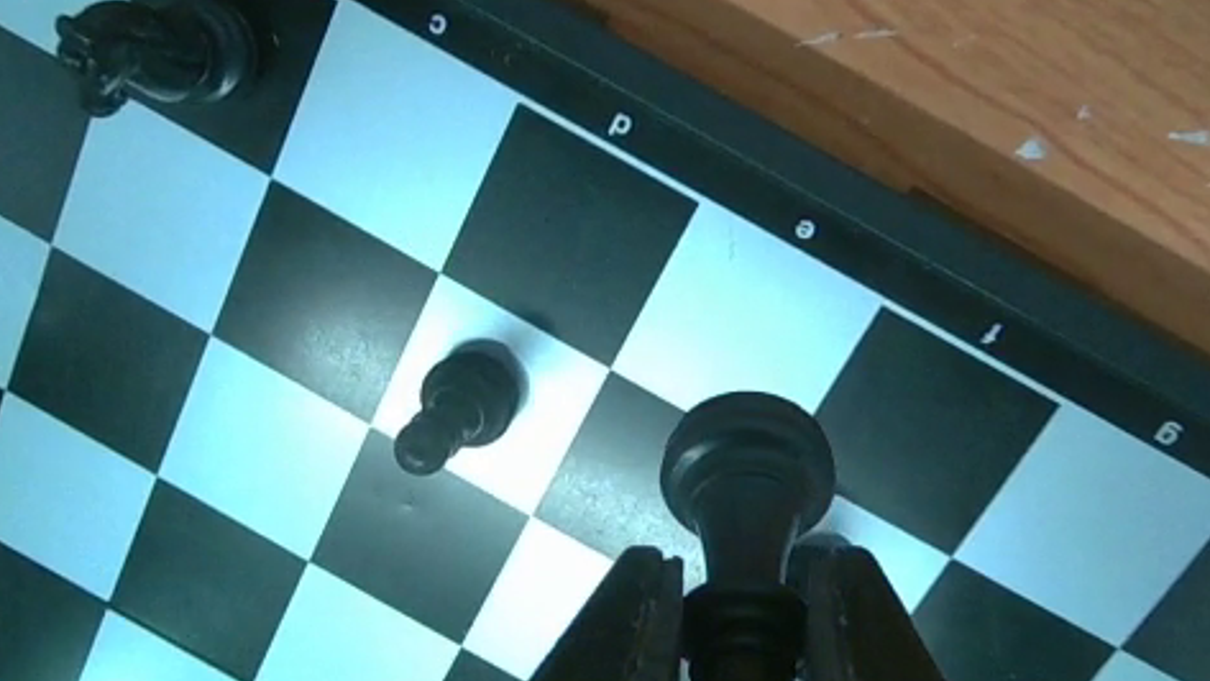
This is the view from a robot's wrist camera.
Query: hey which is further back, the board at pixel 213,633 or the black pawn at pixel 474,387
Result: That would be the board.
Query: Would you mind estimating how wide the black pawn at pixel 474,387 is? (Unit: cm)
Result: Roughly 1.4 cm.
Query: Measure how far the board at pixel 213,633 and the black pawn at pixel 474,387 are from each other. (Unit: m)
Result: Best guess: 0.082 m.
